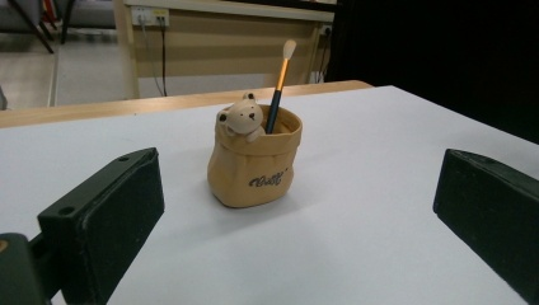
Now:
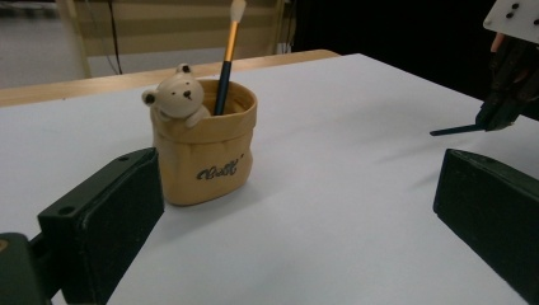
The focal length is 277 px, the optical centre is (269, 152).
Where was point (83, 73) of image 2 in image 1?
[132, 91]
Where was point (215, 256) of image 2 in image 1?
[260, 250]
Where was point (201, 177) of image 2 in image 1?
[252, 184]
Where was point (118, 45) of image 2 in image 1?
[166, 68]
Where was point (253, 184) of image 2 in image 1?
[292, 196]
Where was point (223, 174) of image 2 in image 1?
[269, 183]
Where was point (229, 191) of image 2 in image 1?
[272, 199]
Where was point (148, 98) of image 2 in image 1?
[221, 117]
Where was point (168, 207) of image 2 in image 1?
[221, 209]
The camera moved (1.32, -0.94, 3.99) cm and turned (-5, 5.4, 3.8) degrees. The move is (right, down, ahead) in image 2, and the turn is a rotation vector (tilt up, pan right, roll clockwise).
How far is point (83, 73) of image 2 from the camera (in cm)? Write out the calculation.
Match in image 1: (132, 91)
Lens distortion: small
Without the rotation = (132, 91) rotated by (5, -5.4, -3.8) degrees = (89, 72)
Parallax in x = 89 − 83 = 6 px, too small to triangulate
Depth ≈ 138.5 cm
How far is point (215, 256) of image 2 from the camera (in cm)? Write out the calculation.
Match in image 1: (260, 250)
Lens distortion: small
Without the rotation = (260, 250) rotated by (5, -5.4, -3.8) degrees = (240, 225)
Parallax in y = 225 − 256 = -31 px
Pixels from centre = 225 − 152 = 73 px
Depth = (focal length × move down − pixels from centre × move ahead) ÷ parallax = (277 × (-0.94) − 73 × 3.99) ÷ (-31) = (-260.38 − 291.27) ÷ (-31) = -551.65 ÷ (-31) = 17.8 cm
